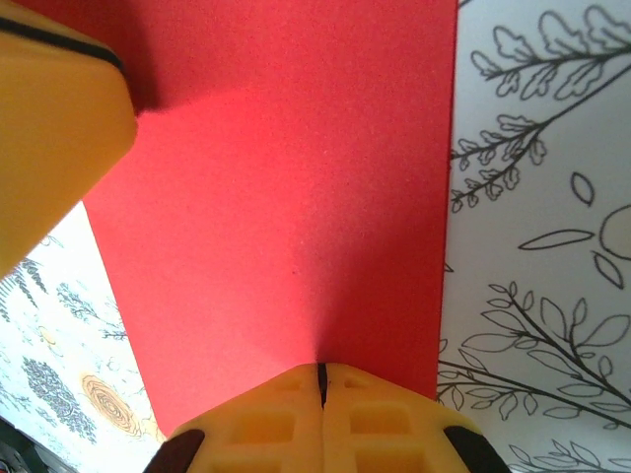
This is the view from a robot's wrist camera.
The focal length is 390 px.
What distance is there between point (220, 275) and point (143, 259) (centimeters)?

about 3 centimeters

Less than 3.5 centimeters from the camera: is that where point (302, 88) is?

no

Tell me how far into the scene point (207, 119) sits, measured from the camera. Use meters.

about 0.07 meters

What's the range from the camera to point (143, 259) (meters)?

about 0.10 meters

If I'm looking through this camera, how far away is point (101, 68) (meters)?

about 0.06 meters

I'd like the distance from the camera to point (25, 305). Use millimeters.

about 170 millimeters

